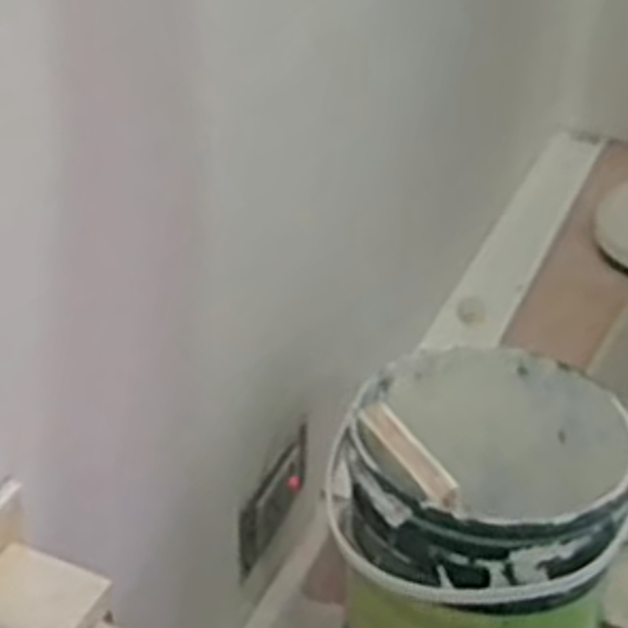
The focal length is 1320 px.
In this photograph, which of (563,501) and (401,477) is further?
(563,501)

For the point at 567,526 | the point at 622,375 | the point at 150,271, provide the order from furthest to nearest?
the point at 622,375
the point at 567,526
the point at 150,271

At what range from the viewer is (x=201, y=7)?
681mm

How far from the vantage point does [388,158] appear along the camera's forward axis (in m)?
0.993

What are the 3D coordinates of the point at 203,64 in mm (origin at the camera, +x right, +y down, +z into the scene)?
(-59, -133, 704)

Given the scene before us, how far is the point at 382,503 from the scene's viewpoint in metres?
0.796

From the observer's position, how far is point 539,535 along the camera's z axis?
2.530ft

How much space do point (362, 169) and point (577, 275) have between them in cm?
53.5

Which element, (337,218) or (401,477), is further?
(337,218)

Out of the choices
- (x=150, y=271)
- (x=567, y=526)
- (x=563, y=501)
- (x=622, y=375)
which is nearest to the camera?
(x=150, y=271)

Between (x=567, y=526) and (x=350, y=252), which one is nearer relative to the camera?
(x=567, y=526)

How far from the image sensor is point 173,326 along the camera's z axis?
29.99 inches

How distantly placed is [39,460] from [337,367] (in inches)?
16.70

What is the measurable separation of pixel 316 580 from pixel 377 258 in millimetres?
252

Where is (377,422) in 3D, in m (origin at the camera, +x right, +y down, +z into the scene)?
(0.039, 0.067, 0.826)

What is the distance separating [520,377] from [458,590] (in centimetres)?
18.4

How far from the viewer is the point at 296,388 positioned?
97.5cm

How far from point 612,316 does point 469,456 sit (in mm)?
527

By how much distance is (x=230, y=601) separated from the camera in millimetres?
934

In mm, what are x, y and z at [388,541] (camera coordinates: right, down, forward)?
(45, 139, 812)

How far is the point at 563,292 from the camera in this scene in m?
1.434

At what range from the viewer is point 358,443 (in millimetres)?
825

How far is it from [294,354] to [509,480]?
6.91 inches
